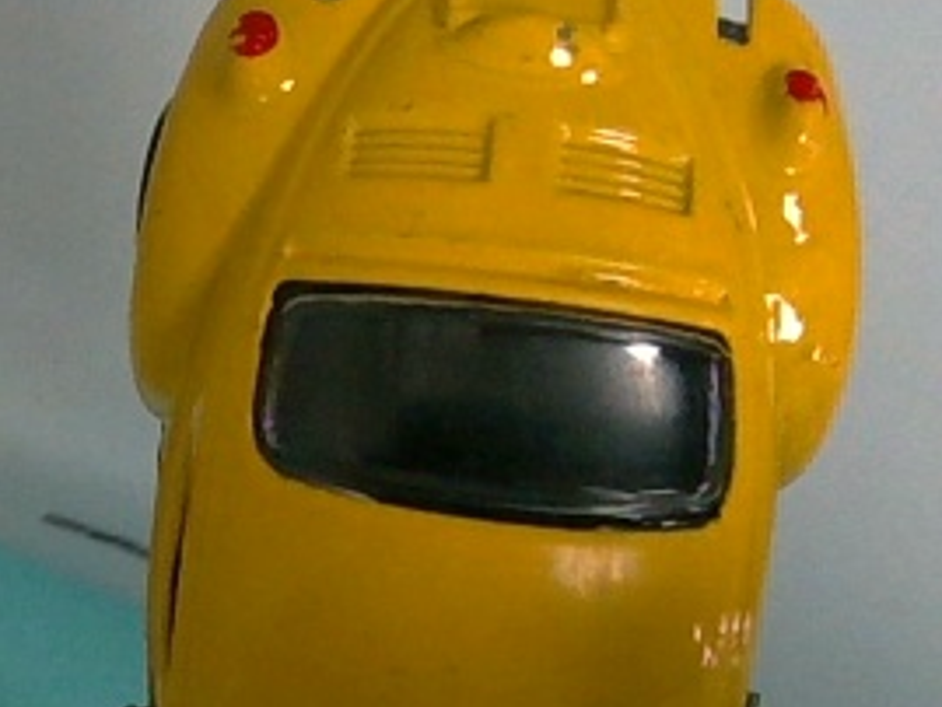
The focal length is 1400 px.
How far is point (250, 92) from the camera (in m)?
0.08
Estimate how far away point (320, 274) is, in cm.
7.9
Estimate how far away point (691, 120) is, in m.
0.08
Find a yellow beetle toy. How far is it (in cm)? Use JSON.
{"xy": [481, 512], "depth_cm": 7.8}
